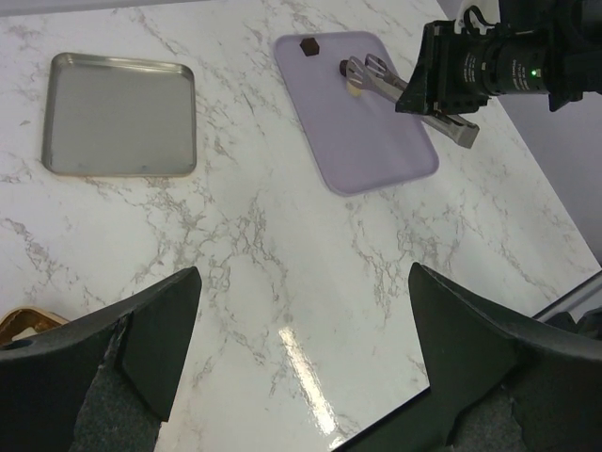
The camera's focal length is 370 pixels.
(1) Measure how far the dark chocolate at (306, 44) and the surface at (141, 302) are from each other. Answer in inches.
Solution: 24.9 in
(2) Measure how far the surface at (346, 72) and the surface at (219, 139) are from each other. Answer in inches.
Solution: 10.2 in
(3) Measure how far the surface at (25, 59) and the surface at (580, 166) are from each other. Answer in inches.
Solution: 37.3 in
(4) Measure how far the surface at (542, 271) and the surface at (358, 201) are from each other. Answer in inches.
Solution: 14.1 in
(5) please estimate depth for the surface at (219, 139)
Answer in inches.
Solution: 21.2 in
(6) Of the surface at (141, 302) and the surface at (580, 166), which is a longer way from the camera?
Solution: the surface at (580, 166)
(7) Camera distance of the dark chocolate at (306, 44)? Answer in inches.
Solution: 25.0 in
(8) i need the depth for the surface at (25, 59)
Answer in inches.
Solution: 19.4 in
